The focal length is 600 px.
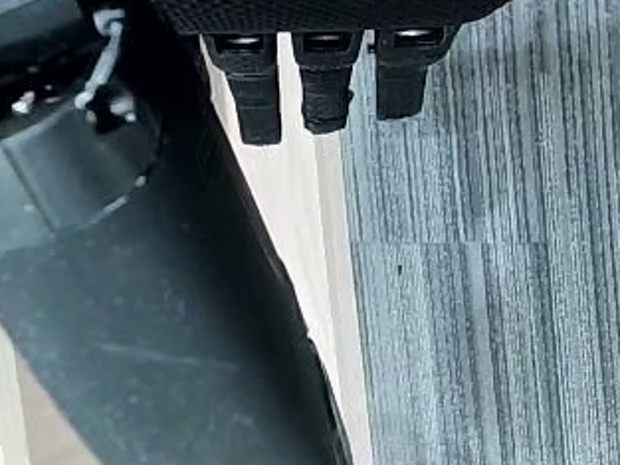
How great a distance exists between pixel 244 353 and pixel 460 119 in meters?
0.602

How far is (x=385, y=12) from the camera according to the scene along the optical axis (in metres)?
0.075

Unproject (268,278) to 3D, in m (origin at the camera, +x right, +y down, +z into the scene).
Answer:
(-0.006, 0.006, 0.085)

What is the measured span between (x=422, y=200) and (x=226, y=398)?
0.612 metres

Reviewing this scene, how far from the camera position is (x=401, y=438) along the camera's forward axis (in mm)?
743

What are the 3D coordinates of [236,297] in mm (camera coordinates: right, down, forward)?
(-9, 8, 77)

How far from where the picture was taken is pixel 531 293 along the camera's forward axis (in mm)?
653

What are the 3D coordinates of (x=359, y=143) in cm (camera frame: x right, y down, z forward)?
(5.6, -10.3, 69.0)

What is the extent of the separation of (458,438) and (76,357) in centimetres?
70.7

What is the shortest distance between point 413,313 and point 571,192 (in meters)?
0.212

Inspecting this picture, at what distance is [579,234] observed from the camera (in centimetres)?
62.5

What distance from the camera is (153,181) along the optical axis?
0.212 ft

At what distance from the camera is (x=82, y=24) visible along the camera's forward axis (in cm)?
5.8

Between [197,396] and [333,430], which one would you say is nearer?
[197,396]

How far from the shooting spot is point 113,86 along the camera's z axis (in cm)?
5.9

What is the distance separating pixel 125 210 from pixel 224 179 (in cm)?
1.7

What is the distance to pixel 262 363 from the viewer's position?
82 millimetres

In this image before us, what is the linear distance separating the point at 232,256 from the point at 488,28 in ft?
2.001

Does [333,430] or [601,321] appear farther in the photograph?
[601,321]

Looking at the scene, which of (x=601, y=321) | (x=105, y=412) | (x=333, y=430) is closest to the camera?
(x=105, y=412)

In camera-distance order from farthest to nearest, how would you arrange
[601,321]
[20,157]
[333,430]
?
1. [601,321]
2. [333,430]
3. [20,157]

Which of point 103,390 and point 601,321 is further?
point 601,321

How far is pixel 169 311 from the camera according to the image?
0.071 m
